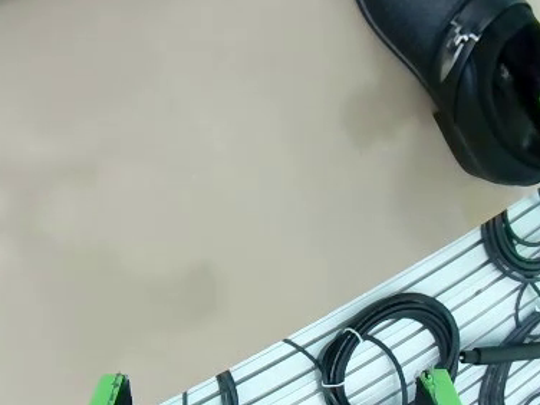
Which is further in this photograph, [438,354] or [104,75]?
[438,354]

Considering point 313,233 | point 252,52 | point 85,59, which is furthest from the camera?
point 313,233

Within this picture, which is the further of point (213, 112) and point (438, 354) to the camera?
point (438, 354)

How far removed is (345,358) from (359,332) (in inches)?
1.27

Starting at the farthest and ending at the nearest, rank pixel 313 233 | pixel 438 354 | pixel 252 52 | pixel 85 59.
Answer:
pixel 438 354
pixel 313 233
pixel 252 52
pixel 85 59

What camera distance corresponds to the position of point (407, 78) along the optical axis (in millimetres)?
383

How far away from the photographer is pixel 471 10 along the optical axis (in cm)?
30.5

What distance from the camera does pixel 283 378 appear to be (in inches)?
21.58

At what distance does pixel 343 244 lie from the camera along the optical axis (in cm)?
38.7

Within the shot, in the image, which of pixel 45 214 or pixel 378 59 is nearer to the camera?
pixel 45 214

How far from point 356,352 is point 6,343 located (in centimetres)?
37.8

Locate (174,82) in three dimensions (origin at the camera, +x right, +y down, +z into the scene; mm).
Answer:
(-64, -82, 341)

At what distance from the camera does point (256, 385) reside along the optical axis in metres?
0.542

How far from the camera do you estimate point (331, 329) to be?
0.554 meters

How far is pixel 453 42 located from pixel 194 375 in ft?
0.979

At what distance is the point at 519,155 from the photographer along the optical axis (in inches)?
12.73

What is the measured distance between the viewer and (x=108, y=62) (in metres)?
0.328

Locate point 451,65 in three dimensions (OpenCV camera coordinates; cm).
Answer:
(11.9, -9.2, 32.1)

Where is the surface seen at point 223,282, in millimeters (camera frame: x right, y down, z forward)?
(-33, 57, 367)

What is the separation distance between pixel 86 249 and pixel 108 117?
0.299 ft

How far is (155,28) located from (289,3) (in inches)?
3.77

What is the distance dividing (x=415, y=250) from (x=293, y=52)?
0.595 feet

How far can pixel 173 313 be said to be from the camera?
361 millimetres
